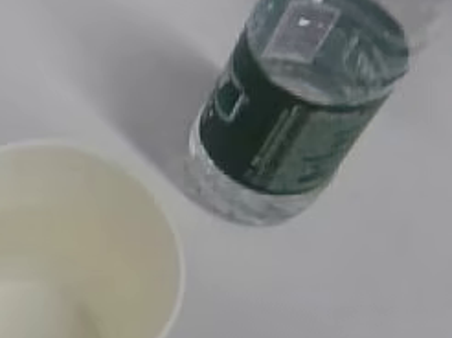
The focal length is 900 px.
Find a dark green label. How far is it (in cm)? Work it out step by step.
Pixel: (272, 142)
Endpoints: (213, 90), (344, 155)
Size in the image = sqrt((344 - 213)^2 + (155 - 90)^2) = 146 px
Actual size ≈ 5.3 cm
Distance = focal length * actual size / size in the image = 900 * 5.3 / 146 = 32.7 cm
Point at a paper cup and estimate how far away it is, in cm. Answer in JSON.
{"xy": [48, 254], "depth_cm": 27.4}
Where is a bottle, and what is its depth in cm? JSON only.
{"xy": [329, 41], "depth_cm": 29.5}
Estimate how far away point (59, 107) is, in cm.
37.0
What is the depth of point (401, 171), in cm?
39.1
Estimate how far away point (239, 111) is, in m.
0.319
